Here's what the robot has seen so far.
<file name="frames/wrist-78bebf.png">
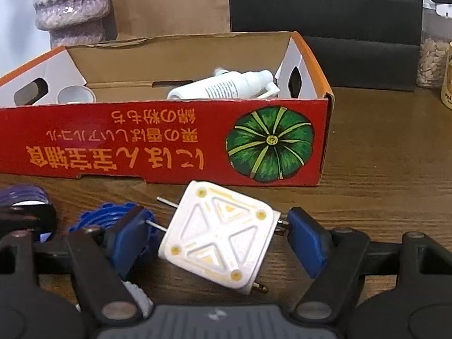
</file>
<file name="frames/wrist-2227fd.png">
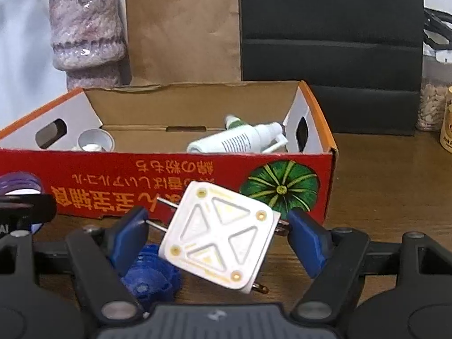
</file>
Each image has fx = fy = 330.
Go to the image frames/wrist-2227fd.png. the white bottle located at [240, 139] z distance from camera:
26 cm
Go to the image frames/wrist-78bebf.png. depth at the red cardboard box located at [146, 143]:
23 cm
